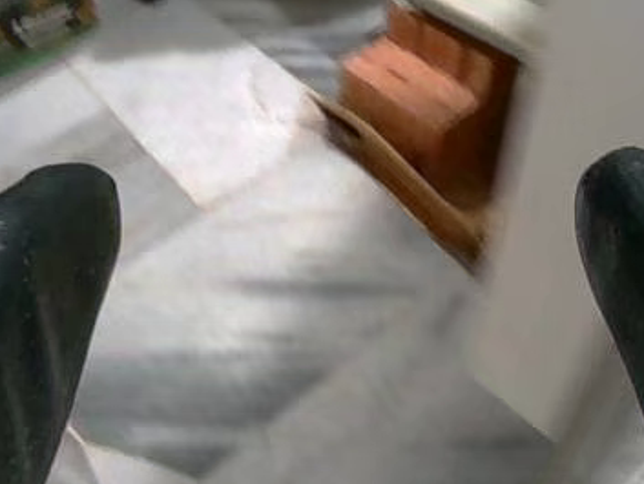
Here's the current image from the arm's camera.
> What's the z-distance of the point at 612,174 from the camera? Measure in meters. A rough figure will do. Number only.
0.09
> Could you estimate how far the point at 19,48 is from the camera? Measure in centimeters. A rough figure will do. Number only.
120
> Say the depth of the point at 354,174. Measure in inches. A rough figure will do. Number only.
41
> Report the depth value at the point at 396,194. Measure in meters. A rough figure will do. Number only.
1.01
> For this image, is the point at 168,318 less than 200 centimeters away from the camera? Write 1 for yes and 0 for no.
1
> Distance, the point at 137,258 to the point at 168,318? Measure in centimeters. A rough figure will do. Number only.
11
